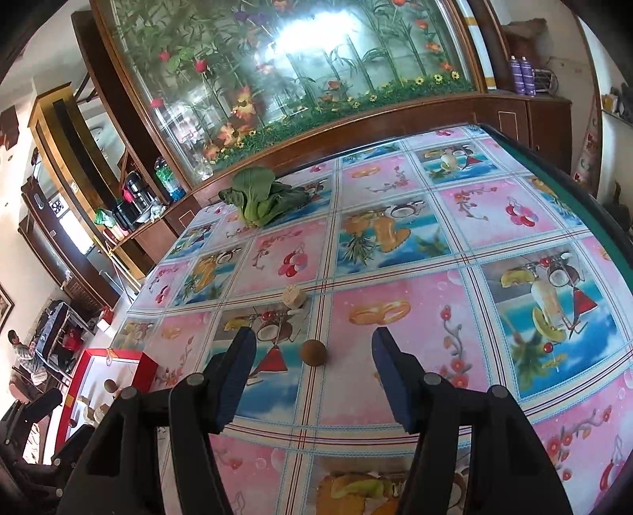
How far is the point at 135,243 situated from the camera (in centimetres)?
175.3

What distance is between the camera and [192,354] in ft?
0.831

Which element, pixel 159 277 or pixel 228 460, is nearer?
pixel 228 460

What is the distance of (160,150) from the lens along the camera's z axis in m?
1.137

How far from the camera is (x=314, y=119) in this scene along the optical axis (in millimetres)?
1069

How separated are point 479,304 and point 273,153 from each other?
1195 millimetres

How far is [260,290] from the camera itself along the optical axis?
0.289 metres

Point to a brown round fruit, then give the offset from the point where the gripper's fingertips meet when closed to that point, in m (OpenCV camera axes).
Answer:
(314, 353), offset (-0.001, 0.030, 0.052)

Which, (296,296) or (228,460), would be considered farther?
(296,296)

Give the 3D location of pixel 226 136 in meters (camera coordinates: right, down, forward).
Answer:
(-0.484, -0.722, 1.137)

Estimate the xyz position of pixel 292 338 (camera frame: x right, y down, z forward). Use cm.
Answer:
(-2.0, 6.5, 21.8)

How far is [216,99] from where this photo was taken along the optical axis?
1.007m

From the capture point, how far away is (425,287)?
198mm

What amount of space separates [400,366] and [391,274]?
0.153 m

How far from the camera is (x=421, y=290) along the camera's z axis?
0.198m

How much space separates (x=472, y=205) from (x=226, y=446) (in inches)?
14.20

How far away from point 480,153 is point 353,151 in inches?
10.61

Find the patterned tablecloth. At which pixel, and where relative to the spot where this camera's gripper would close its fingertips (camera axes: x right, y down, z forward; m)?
(435, 246), offset (0.123, -0.058, 0.097)

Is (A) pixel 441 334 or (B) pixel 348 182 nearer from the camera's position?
(A) pixel 441 334
